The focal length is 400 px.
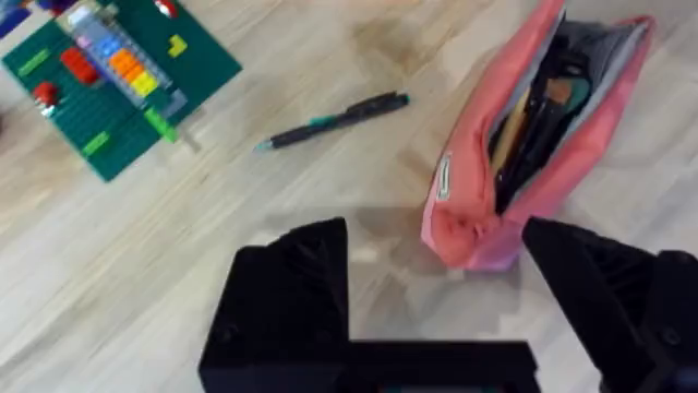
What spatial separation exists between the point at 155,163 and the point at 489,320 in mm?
321

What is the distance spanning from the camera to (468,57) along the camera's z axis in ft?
1.206

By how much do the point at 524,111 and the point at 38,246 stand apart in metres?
0.428

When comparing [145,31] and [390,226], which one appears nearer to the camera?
[390,226]

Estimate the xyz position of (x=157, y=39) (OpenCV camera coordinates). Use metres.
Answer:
(-0.175, -0.149, 0.369)

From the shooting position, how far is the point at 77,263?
0.344m

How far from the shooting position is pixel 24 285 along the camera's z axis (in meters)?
0.342

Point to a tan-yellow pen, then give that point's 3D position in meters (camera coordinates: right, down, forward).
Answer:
(513,130), at (0.134, -0.056, 0.318)

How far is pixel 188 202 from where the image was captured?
1.150 feet

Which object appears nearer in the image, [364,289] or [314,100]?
[364,289]

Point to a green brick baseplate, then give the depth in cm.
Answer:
(107,122), 35.7 cm

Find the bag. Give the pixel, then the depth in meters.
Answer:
[469, 236], 0.264 meters

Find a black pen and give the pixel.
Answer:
[339, 118]

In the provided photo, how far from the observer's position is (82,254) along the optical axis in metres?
0.345

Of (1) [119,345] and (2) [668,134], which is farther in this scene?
(2) [668,134]

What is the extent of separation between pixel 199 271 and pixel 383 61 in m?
0.250

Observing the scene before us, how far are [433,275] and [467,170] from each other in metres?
0.106

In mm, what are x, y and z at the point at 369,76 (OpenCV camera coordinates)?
(21, -114, 366)

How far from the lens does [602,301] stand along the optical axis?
0.543 ft

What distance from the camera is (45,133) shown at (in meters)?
0.361

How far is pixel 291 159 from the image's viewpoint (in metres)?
0.355
